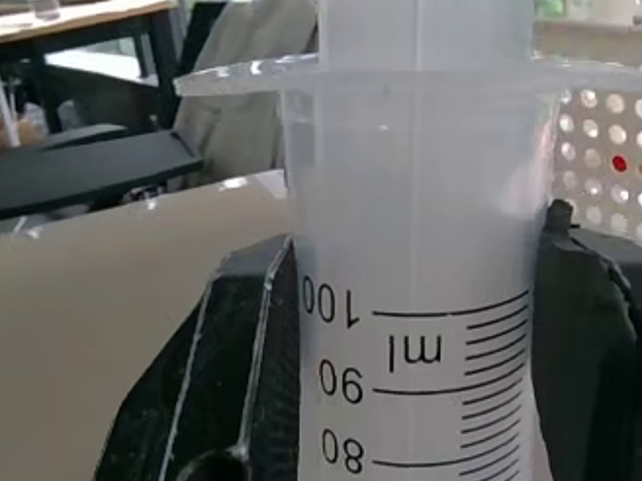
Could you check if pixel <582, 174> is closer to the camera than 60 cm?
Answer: Yep
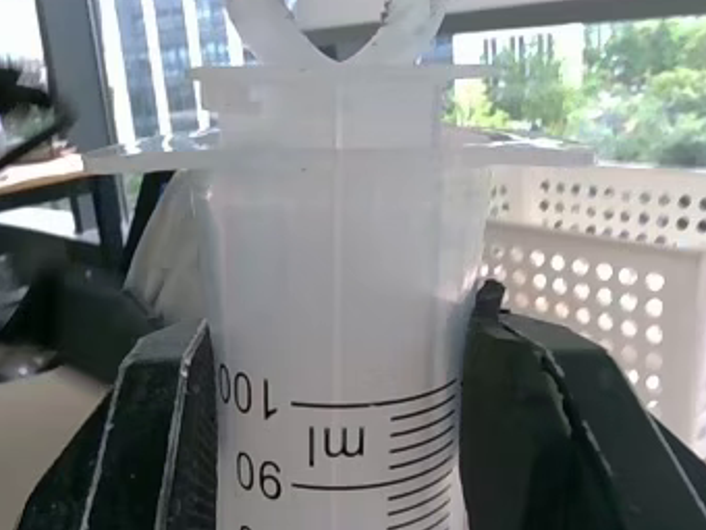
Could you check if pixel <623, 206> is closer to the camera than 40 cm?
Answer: Nope
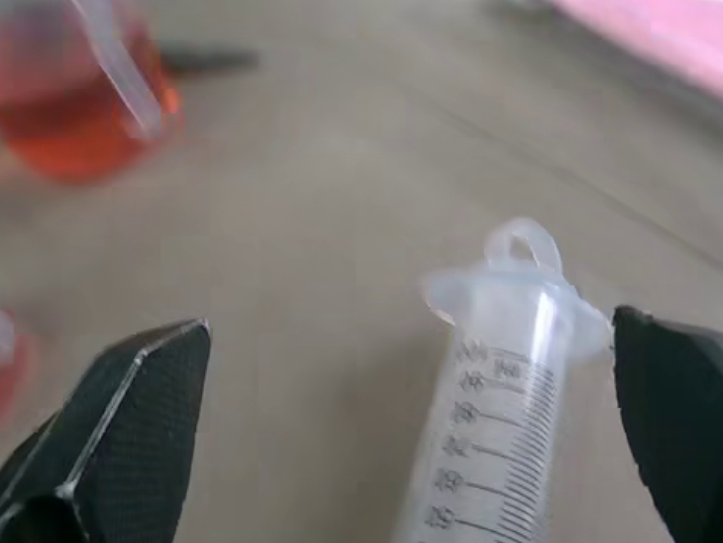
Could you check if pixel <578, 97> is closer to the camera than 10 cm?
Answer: Nope
